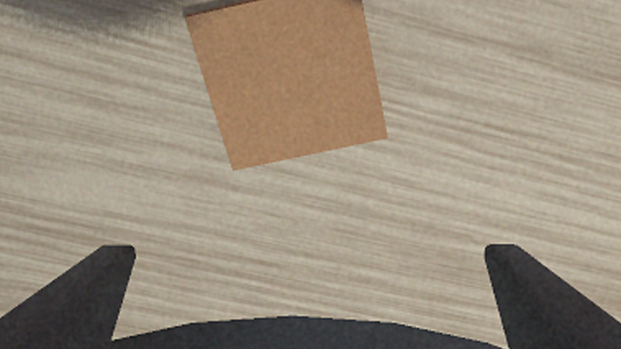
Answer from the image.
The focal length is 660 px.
With pixel (426, 40) set to zero depth, pixel (274, 238) sits at 2.9 cm.
Looking through the camera, the tile @ (290, 72) is about 18.0 cm away.
Measured from the camera, pixel (295, 299) is 22.0 cm away.
The camera is separated from pixel (63, 243) by 20.9 cm.
